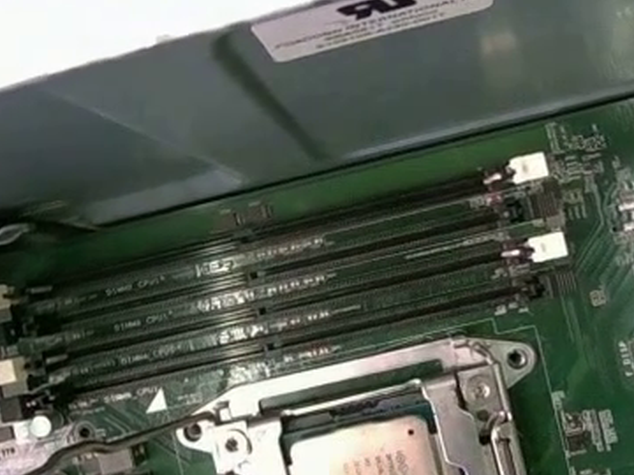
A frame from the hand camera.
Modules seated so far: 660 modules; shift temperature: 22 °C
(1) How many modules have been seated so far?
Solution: 660 modules have been seated so far.
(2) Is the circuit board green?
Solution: Yes, the circuit board is green.
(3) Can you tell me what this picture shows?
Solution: It shows the inside of a computer, with a green circuit board, a row of long dark slots, a processor in a metal frame and a grey metal wall.
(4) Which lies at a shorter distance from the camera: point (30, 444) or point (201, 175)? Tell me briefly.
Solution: Should be point (201, 175).
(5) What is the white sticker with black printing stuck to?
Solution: It is stuck to the grey metal wall at the top.
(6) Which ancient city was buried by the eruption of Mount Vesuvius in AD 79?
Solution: Pompeii was buried by that eruption.
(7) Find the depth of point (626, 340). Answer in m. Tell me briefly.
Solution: Depth: 0.186 m.
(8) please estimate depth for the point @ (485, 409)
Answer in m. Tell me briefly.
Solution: Estimated at 0.187 m.
